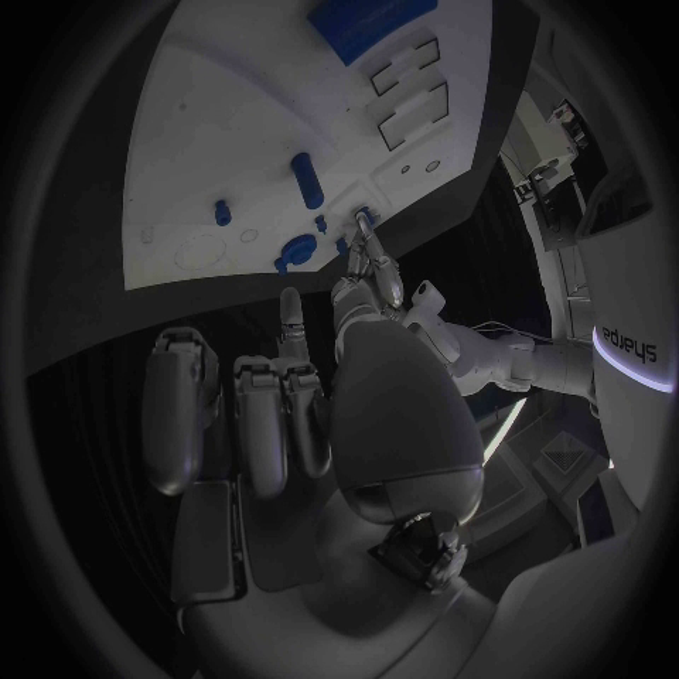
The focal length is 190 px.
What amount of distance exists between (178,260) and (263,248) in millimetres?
121

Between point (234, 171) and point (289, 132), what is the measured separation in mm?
47

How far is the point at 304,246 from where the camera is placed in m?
0.29

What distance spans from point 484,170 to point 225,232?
47.1 centimetres

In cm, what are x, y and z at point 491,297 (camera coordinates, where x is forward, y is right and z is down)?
(109.7, 114.1, -23.9)

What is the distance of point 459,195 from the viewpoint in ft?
1.14

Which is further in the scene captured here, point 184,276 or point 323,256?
point 323,256

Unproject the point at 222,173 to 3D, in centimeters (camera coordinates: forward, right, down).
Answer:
(10.4, -8.2, -9.7)

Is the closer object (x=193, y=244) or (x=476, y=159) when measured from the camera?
(x=193, y=244)

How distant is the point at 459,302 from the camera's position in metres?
1.16

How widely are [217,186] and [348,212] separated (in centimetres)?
19.2

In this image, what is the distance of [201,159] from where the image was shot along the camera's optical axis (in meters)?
0.08

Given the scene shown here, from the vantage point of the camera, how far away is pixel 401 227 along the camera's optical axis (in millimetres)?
425

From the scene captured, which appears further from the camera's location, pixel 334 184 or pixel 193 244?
pixel 334 184

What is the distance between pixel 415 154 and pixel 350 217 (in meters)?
0.12

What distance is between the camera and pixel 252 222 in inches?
7.15

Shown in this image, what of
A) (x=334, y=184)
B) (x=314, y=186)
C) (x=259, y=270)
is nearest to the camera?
(x=314, y=186)

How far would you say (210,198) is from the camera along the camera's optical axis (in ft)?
0.38

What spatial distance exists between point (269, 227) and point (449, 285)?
4.346 ft

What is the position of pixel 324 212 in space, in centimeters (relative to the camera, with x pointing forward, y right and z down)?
(24.5, -1.5, -14.2)

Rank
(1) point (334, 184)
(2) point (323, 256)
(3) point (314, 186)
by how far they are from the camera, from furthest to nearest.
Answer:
(2) point (323, 256)
(1) point (334, 184)
(3) point (314, 186)

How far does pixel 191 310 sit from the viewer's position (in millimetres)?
305

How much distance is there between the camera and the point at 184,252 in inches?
6.51
